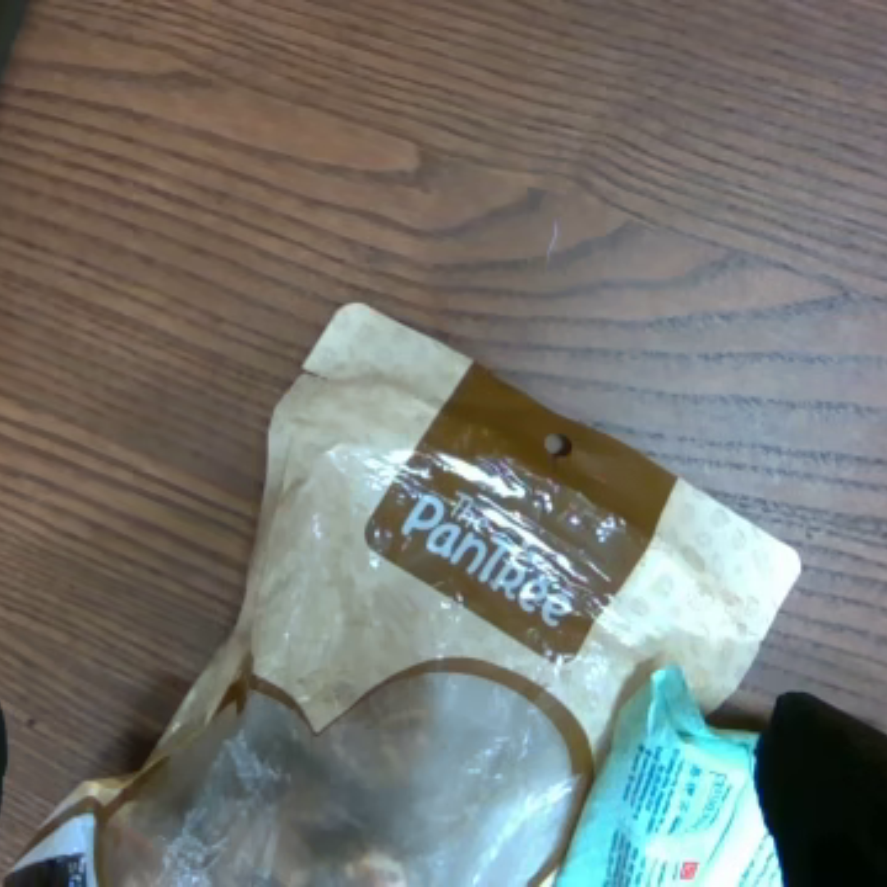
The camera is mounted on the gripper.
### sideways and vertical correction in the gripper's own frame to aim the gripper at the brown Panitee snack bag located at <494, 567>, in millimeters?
The sideways and vertical offset from the gripper's axis to the brown Panitee snack bag located at <494, 567> is 35 mm right and 57 mm down.

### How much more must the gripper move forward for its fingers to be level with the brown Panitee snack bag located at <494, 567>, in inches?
The approach depth from the fingertips to the brown Panitee snack bag located at <494, 567> is about 4.5 in.

